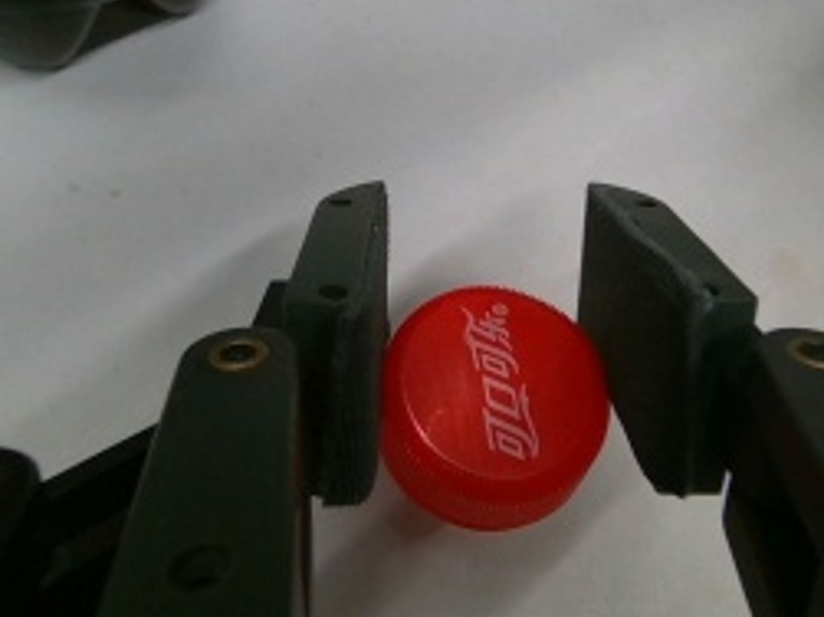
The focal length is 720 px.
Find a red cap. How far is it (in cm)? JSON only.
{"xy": [497, 411], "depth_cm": 8.5}
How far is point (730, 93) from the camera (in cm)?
15.0
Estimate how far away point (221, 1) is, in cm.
12.9
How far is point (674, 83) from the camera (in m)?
0.149
